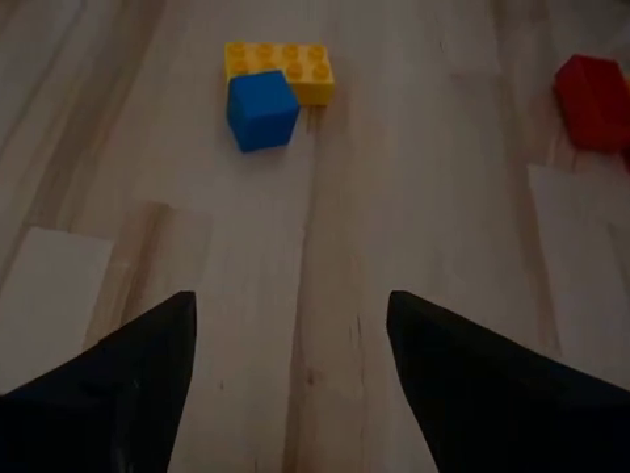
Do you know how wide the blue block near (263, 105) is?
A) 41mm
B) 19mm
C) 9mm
A) 41mm
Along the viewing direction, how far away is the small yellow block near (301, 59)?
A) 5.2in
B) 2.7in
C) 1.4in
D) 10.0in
D) 10.0in
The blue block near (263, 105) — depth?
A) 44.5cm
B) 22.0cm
B) 22.0cm
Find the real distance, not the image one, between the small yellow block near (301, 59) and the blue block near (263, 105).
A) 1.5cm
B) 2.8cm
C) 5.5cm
C) 5.5cm
